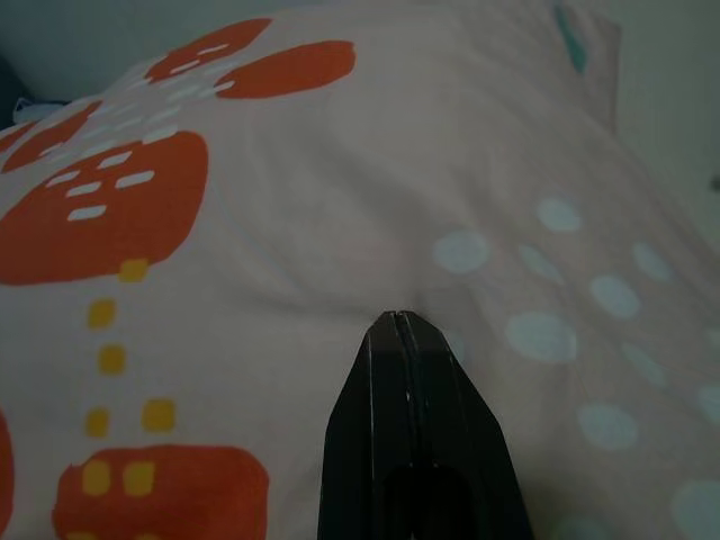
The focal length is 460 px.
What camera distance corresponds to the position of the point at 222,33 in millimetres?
263

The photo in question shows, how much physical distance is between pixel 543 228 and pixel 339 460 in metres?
0.084

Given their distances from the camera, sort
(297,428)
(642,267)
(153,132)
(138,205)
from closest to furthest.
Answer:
(297,428)
(642,267)
(138,205)
(153,132)

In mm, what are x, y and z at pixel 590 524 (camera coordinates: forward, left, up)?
(85, -44, -47)

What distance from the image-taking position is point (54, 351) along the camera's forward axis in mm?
135

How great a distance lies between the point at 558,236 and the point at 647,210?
0.134 ft

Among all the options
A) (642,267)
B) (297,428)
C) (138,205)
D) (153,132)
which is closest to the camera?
(297,428)

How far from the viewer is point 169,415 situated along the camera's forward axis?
0.118m

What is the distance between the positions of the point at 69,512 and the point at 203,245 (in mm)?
80

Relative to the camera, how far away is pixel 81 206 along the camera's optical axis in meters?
0.169

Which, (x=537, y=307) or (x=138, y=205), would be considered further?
(x=138, y=205)

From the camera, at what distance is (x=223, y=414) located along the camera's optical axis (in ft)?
0.362

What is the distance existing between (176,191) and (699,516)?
0.158m

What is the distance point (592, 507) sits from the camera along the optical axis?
0.086 metres

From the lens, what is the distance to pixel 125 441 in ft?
0.391

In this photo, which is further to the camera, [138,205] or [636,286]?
[138,205]

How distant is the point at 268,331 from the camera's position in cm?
11.6

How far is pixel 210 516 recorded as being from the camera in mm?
106

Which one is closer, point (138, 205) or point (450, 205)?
point (450, 205)

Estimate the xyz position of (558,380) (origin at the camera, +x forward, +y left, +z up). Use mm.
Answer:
(97, -43, -24)

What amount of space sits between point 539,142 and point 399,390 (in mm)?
107

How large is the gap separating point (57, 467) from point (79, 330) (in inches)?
1.47

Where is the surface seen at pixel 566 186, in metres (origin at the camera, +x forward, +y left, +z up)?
(0.134, -0.062, 0.025)
